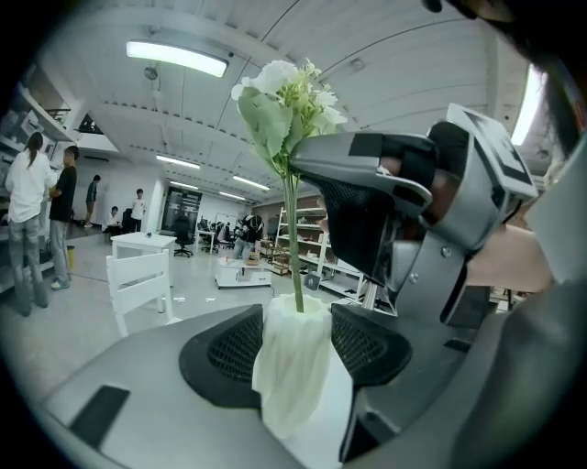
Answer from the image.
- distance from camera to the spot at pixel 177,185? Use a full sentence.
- The estimated depth of the spot at pixel 177,185 from the camera is 4.49 metres.
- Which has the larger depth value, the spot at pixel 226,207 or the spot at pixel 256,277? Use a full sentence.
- In terms of distance to the camera, between the spot at pixel 226,207 and the spot at pixel 256,277 the larger belongs to the spot at pixel 226,207.
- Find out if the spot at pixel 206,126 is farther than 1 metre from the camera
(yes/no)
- Yes
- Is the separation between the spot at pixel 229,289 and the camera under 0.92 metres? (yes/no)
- No
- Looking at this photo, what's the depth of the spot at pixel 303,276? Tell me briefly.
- The depth of the spot at pixel 303,276 is 3.13 metres.
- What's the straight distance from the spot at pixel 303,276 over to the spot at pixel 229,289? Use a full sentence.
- The spot at pixel 303,276 and the spot at pixel 229,289 sit about 1.64 metres from each other.
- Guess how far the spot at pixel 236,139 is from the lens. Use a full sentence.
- The photo places the spot at pixel 236,139 at a depth of 2.47 metres.
